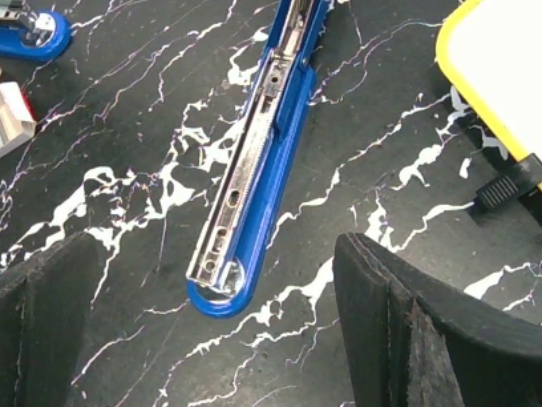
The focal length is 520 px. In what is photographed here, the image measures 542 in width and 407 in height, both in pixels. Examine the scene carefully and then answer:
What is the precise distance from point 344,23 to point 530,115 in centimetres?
12.5

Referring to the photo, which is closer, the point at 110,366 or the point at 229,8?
the point at 110,366

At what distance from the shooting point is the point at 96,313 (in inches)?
11.85

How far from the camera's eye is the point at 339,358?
10.63 inches

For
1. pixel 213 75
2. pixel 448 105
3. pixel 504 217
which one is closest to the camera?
pixel 504 217

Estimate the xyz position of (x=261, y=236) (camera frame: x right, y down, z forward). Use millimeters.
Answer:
(-6, 17, 286)

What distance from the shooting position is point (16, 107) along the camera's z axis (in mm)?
329

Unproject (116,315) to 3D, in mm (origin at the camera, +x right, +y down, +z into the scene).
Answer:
(-89, 64, 298)

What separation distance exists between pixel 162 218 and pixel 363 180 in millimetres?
118

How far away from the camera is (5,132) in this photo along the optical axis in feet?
1.134

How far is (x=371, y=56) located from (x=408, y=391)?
24.9 centimetres

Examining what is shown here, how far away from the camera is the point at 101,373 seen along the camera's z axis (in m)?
0.291

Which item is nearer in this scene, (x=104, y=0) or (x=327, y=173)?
(x=327, y=173)

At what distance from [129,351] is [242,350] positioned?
0.213ft

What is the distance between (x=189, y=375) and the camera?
282 mm

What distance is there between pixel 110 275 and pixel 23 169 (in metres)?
0.100

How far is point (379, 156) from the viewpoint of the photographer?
0.962ft

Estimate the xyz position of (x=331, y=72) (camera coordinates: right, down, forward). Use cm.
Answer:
(3.6, -7.8, 31.2)

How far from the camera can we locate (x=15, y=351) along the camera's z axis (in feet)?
0.306

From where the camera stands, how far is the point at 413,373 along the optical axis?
9.2 cm

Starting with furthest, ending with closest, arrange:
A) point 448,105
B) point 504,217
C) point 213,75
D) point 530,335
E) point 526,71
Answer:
1. point 213,75
2. point 448,105
3. point 504,217
4. point 526,71
5. point 530,335

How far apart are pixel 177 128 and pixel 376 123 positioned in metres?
0.120
